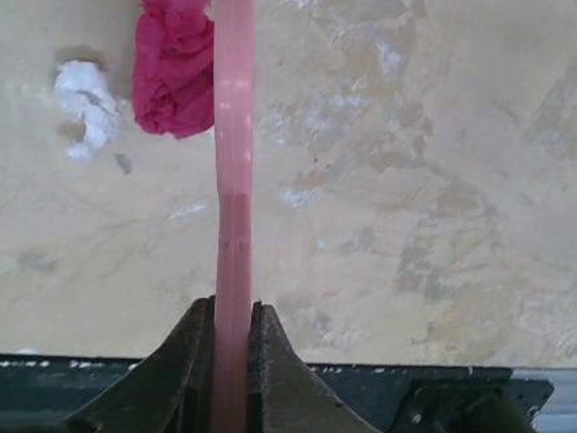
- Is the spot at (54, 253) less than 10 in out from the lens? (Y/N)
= N
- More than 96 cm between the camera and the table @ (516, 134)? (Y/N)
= N
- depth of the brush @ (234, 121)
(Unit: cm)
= 14.3
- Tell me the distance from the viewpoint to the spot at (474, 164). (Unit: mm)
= 416
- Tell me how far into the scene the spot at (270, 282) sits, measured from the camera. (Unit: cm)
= 39.8
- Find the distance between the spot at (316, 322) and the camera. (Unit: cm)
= 43.7
